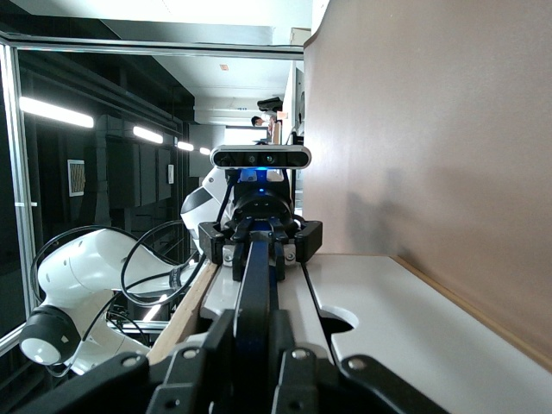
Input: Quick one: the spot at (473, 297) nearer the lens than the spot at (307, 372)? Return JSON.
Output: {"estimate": false}
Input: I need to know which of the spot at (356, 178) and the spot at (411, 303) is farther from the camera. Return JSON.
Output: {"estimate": "spot at (356, 178)"}
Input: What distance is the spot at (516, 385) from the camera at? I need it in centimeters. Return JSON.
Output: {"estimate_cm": 14.9}
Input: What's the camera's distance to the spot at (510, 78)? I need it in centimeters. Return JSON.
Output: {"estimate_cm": 20.8}
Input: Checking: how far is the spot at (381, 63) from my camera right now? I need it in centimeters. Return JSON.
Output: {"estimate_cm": 45.0}
